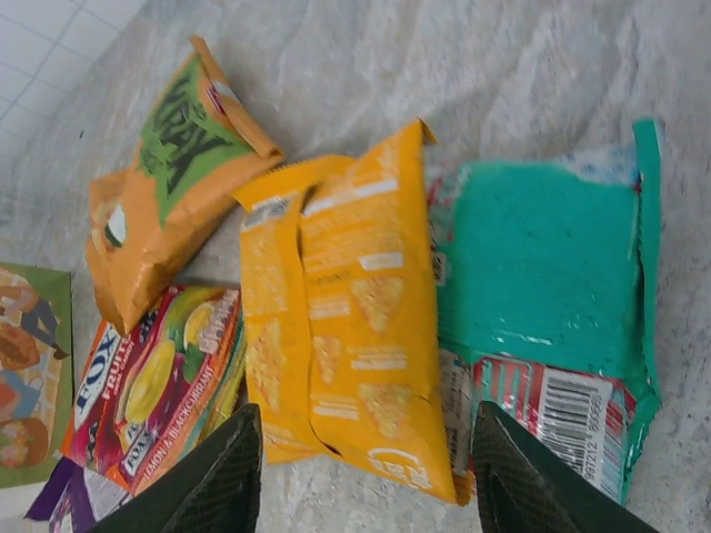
> On which side of the gripper does the teal packet at (533, 244) appear in the picture, right or left?
Right.
> As seen in this image, should the gripper go up or down to move toward the teal packet at (533, 244)?
Up.
> Going straight, would the gripper go more than 3 cm wide of the yellow-orange packet at (344, 322)?
No.
